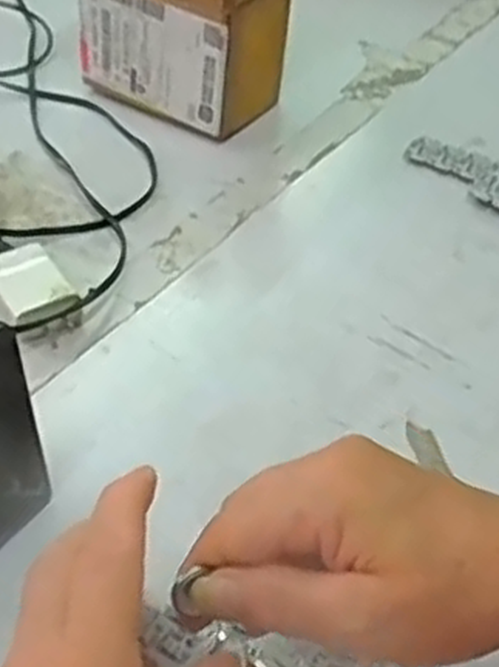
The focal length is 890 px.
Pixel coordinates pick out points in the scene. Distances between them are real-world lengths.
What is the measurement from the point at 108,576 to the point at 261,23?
0.45 meters

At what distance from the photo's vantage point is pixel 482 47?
755 millimetres

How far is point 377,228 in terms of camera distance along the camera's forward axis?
583mm

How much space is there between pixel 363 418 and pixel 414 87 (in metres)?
0.34

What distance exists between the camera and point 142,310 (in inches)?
20.65

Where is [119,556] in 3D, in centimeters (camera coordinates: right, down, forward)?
(-3.9, 6.7, 25.8)

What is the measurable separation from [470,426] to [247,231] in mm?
199

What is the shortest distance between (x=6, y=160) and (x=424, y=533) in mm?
464

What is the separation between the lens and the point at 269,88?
0.65 meters

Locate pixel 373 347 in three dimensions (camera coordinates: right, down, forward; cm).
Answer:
(6.9, 1.0, 51.1)

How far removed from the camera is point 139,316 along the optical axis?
52.0 cm

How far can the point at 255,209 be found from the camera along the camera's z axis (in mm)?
598

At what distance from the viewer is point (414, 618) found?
0.853 ft

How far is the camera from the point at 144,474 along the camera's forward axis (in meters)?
0.28

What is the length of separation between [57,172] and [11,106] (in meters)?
0.09

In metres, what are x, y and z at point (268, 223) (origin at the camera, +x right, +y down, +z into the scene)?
(0.011, -0.067, 0.588)

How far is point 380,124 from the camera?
0.67 m
